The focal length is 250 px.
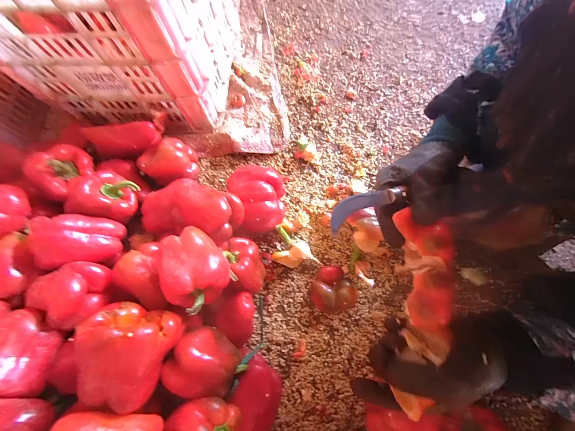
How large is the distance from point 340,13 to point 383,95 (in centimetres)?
27.5

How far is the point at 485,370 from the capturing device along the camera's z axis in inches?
8.94

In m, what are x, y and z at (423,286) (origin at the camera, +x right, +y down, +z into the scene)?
(0.138, 0.072, 0.251)

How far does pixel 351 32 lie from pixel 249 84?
304 mm

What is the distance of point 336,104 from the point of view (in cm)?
57.3

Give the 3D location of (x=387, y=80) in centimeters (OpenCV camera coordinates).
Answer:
(23.8, -31.9, 59.0)

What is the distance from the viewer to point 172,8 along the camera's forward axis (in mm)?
342

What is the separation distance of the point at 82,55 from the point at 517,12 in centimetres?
56.7

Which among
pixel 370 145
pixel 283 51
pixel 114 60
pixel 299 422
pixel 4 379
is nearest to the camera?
pixel 4 379

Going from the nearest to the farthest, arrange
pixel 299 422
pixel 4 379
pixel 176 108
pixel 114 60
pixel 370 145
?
pixel 4 379 < pixel 114 60 < pixel 299 422 < pixel 176 108 < pixel 370 145

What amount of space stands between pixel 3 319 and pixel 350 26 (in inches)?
34.43

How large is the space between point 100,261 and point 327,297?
38.1 cm

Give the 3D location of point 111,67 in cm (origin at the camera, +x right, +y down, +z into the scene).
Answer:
(-27.6, -23.2, 39.1)

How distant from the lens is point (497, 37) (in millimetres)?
306

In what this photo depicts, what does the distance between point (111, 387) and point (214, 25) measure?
2.026ft

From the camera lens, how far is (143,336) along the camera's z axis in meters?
0.279

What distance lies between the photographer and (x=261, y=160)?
0.543 metres

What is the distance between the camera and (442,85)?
0.583m

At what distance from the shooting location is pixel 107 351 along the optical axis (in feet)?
0.850

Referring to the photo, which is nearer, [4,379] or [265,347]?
[4,379]

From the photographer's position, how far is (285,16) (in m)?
0.650

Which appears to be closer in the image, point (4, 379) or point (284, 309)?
point (4, 379)

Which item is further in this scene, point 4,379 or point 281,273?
point 281,273
